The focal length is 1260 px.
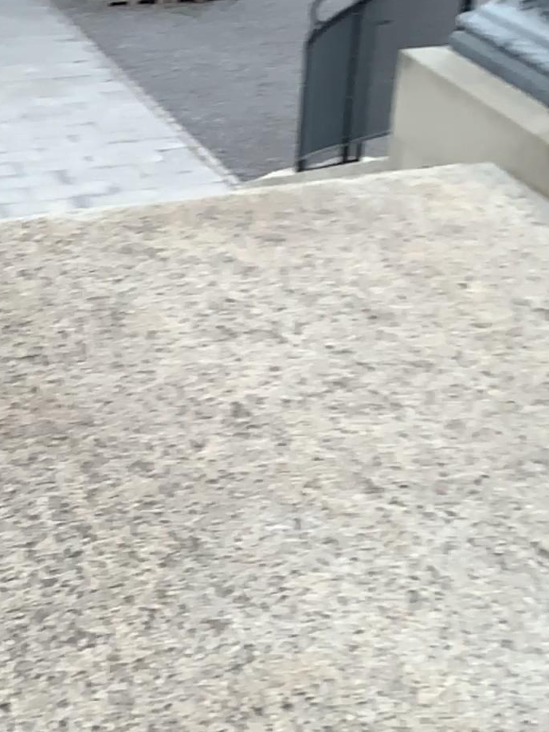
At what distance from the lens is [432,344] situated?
9.60 ft

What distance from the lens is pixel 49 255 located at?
129 inches

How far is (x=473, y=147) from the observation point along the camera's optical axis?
3991mm

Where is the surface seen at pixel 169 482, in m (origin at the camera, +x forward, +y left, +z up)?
(2.39, 0.20, -0.22)

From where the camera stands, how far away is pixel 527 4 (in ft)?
13.5

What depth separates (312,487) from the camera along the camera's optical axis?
2400 millimetres

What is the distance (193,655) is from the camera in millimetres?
1981

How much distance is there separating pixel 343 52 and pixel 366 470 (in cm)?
238

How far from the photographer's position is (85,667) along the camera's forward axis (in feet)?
6.38

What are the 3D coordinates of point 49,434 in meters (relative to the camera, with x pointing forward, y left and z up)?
(2.52, 0.45, -0.14)

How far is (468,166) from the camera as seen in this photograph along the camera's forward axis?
3989mm

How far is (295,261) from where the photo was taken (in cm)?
329

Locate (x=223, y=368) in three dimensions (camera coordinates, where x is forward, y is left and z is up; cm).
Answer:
(279, 11, -1)
